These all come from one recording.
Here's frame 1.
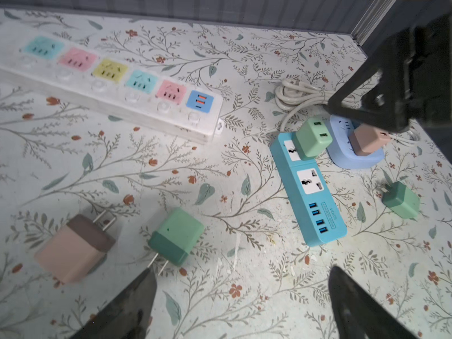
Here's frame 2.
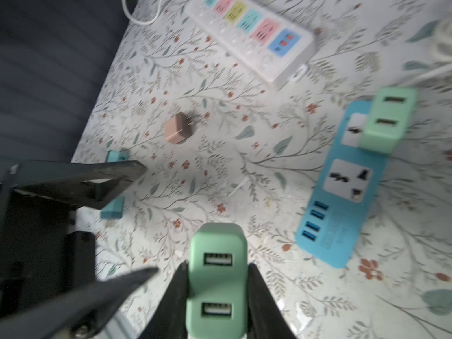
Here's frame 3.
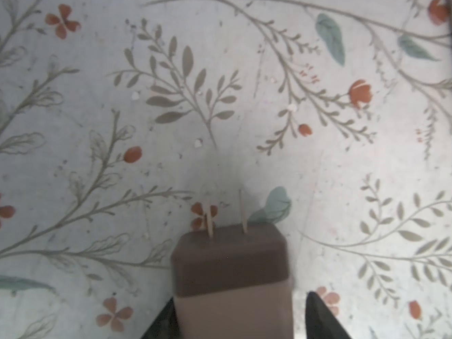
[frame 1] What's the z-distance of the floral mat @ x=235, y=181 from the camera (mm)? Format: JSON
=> {"result_mm": 275}
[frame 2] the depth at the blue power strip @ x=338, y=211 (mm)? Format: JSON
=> {"result_mm": 193}
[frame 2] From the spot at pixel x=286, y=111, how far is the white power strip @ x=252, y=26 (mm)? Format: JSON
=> {"result_mm": 144}
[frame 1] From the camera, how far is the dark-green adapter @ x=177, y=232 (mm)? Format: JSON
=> {"result_mm": 207}
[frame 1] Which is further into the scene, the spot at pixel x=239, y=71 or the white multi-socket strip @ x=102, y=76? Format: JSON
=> {"result": "spot at pixel x=239, y=71"}
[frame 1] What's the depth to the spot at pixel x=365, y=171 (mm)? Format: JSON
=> {"result_mm": 331}
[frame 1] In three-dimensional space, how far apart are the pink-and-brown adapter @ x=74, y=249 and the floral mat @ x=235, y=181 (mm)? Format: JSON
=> {"result_mm": 182}
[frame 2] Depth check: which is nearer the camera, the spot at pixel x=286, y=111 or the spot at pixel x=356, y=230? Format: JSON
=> {"result": "spot at pixel x=356, y=230"}
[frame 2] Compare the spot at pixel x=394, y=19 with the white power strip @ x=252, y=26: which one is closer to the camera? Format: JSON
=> {"result": "spot at pixel x=394, y=19"}
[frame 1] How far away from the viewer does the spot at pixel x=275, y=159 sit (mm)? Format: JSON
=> {"result_mm": 298}
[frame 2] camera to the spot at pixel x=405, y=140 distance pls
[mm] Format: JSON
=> {"result_mm": 204}
